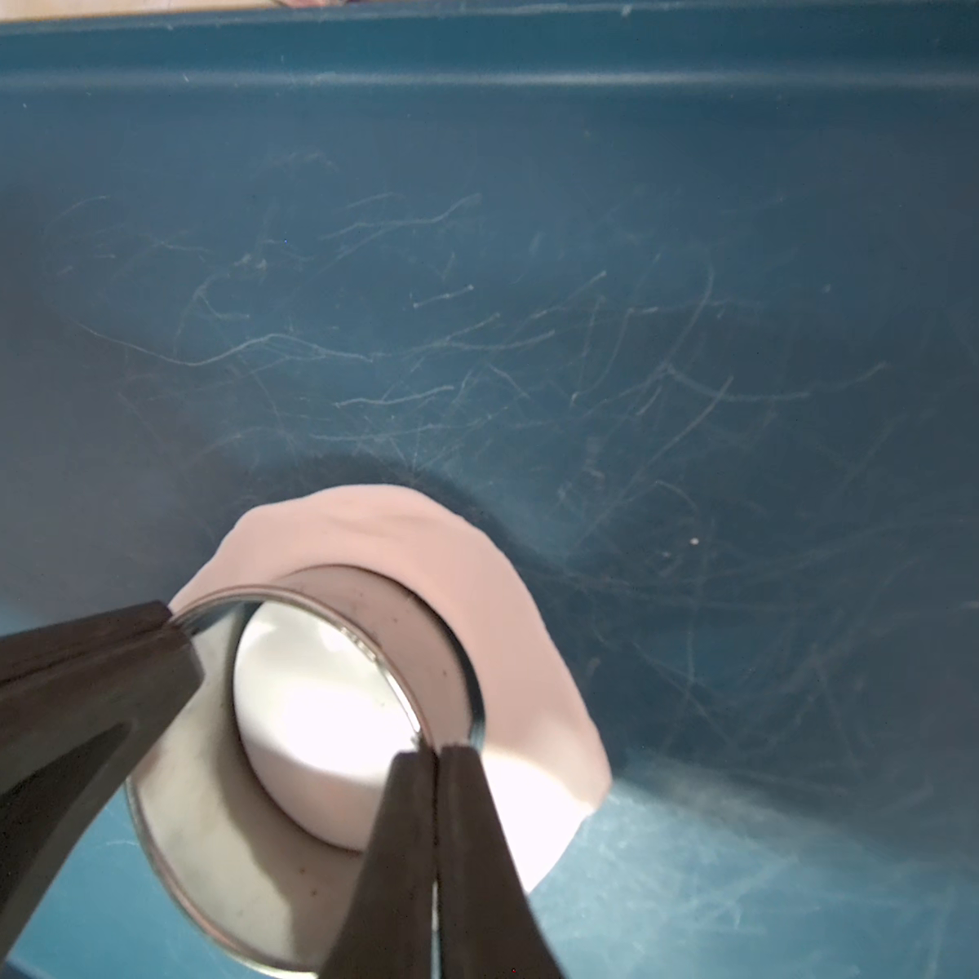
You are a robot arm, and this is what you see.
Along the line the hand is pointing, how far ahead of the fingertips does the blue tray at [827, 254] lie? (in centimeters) About 4.2 cm along the axis.
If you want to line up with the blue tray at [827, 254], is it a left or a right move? The blue tray at [827, 254]? right.
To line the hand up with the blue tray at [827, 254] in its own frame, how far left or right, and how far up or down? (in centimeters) Move 7.0 cm to the right and 7.8 cm up.
